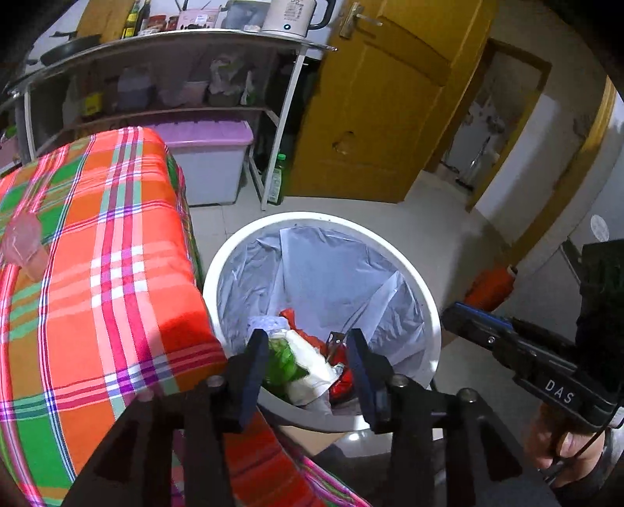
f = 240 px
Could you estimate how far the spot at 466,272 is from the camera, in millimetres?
1219 millimetres
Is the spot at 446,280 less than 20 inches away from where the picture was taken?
no
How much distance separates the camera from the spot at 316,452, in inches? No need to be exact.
13 inches
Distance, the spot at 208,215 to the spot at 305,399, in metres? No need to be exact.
0.88 metres
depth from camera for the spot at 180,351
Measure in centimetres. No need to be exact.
11 centimetres
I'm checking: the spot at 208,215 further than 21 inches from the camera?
yes
